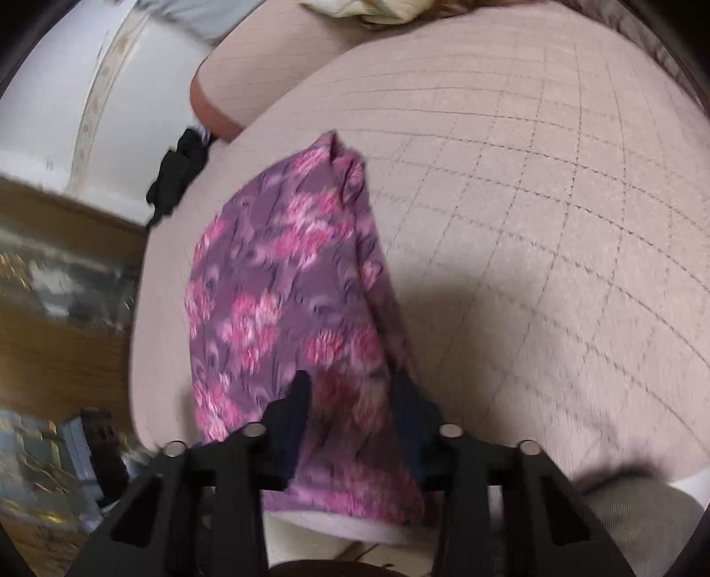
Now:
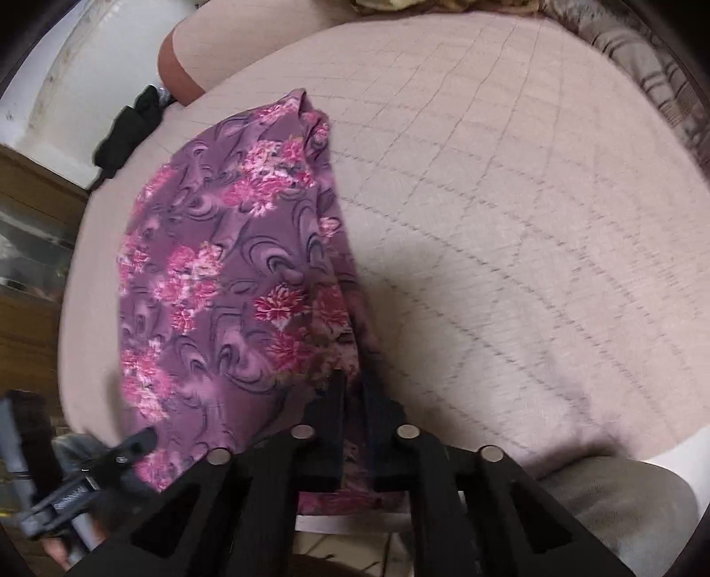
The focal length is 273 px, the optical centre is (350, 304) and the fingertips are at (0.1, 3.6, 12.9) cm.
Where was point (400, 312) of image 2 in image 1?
[438, 352]
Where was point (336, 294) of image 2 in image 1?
[370, 335]
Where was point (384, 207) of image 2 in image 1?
[421, 248]
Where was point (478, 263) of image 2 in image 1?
[509, 300]
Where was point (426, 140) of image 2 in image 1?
[455, 171]
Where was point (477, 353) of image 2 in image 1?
[508, 388]
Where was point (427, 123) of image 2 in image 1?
[454, 151]
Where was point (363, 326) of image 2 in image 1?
[403, 367]
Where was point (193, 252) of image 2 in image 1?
[255, 301]
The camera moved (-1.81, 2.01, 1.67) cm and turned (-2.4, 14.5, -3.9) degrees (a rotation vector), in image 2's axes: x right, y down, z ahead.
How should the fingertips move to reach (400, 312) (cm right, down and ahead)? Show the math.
Match in image 1: (438, 352)
Lens distortion: too large to triangulate
Estimated depth ≈ 15.5 cm
Right of the camera = (x − centre x) × depth ÷ focal length = (400 − 350) × 15.5 ÷ 273 = 2.8 cm
Down from the camera = (y − centre y) × depth ÷ focal length = (312 − 304) × 15.5 ÷ 273 = 0.5 cm
From the fingertips = (right, down, depth) − fingertips = (2.8, 0.5, 15.5) − (0.1, 3.6, 12.9) = (2.7, -3.1, 2.6) cm
Between the fingers? no
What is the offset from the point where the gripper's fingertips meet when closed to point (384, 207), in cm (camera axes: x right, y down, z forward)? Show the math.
Match in image 1: (421, 248)
Lens distortion: too large to triangulate
Estimated depth ≈ 17.6 cm
Right of the camera ≈ 2.3 cm
Down from the camera ≈ -6.7 cm
From the fingertips = (right, down, depth) − fingertips = (2.3, -6.7, 17.6) − (0.1, 3.6, 12.9) = (2.2, -10.3, 4.7) cm
Between the fingers? no
